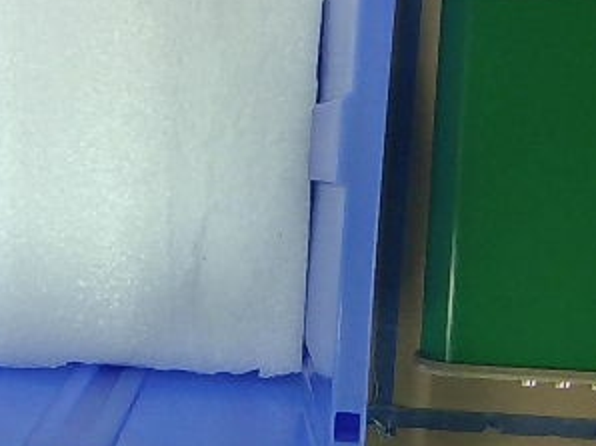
Calculate the distance from the spot at pixel (55, 301) to the spot at pixel (321, 339). Report lengths in cm.
Around 12.5 centimeters
Find the distance between the spot at pixel (369, 147) and the camera. Report lengths in cm.
Around 30.2 centimeters
Can you tell if the spot at pixel (321, 141) is more than 20 centimeters away from the camera? Yes or no?
Yes
If you measured straight from the spot at pixel (485, 49) to the spot at pixel (393, 277) with a ruler, what would you get? Report lengths in cm.
Around 12.4 centimeters
